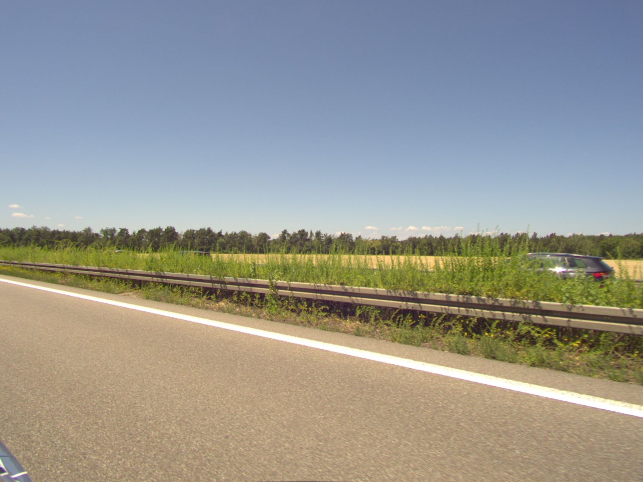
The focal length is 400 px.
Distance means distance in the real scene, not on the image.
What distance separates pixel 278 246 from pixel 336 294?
7.87 feet

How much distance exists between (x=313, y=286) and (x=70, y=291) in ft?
31.6

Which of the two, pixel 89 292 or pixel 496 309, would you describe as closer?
pixel 496 309

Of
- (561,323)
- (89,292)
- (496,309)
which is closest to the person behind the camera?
(561,323)

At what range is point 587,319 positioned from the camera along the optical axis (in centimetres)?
513

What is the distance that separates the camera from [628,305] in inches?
209

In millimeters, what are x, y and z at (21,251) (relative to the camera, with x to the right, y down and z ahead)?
(-17599, 611, 22776)

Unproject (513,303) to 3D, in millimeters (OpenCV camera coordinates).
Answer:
(2648, 841, 5656)

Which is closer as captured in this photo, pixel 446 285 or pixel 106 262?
pixel 446 285

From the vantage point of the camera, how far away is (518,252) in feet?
20.2

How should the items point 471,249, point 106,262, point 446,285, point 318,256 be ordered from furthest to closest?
1. point 106,262
2. point 318,256
3. point 471,249
4. point 446,285

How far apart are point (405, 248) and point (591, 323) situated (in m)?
3.06

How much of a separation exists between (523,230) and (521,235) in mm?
677

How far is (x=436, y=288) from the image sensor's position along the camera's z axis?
256 inches

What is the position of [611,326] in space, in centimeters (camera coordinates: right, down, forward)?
(348, 100, 498)

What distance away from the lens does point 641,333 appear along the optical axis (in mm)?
4926

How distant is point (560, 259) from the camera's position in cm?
524

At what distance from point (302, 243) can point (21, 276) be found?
17.0 metres

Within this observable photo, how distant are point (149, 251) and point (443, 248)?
996 cm

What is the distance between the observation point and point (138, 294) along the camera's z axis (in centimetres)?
1204

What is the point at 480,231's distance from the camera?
678cm

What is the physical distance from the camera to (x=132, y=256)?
14567mm

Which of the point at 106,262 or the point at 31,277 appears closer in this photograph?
the point at 106,262
